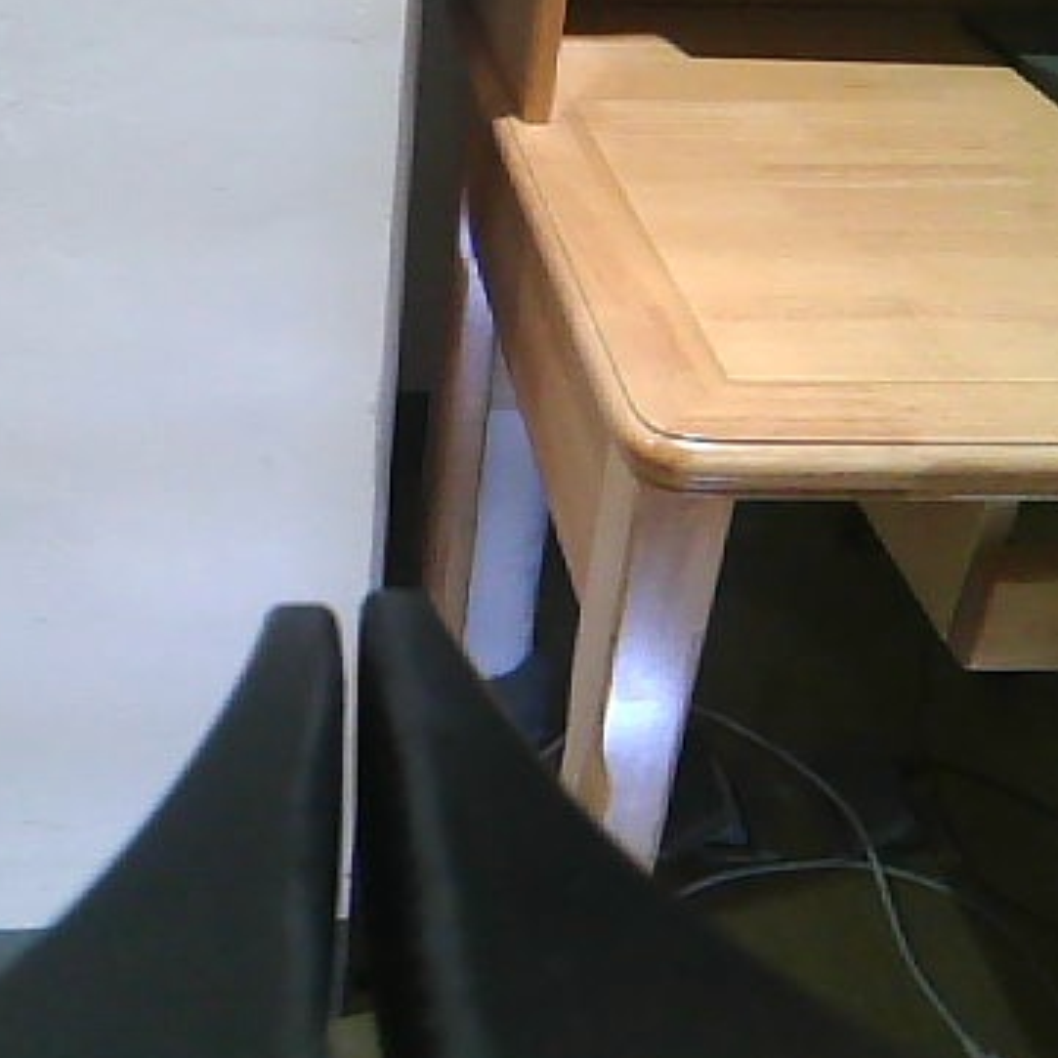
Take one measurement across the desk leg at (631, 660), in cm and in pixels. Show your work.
Real span ≈ 5.1 cm
Opposite edges: (574, 649), (692, 673)
Span in the image = √((692 - 574)² + (673 - 649)²) = 120 px
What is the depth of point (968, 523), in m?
0.572
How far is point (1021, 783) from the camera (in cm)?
136.2
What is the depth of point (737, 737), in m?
1.391
